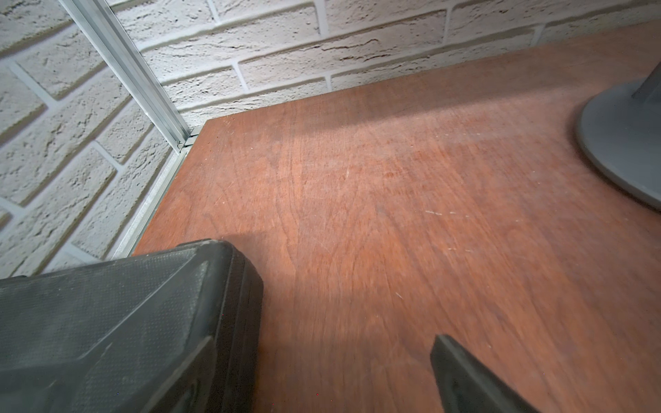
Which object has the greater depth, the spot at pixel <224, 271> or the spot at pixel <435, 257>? the spot at pixel <435, 257>
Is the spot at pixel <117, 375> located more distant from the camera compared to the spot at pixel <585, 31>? no
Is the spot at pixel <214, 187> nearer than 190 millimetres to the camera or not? no
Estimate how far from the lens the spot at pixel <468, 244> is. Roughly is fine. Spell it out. one hundred seventy-six millimetres
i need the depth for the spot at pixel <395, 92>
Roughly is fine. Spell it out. three hundred forty-five millimetres
